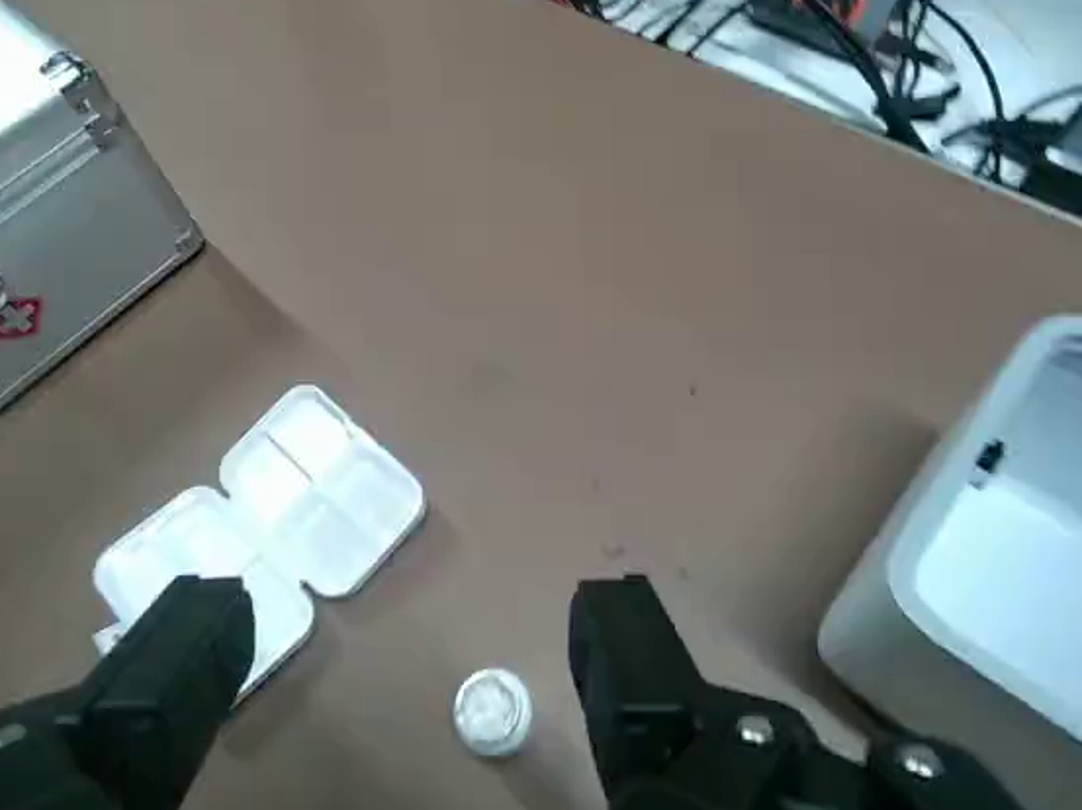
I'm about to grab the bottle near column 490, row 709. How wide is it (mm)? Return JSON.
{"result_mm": 33}

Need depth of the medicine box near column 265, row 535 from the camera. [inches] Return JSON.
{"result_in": 15.8}

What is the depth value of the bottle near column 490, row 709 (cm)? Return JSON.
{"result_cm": 31.3}

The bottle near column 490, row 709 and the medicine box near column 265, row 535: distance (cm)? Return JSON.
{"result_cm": 15.5}

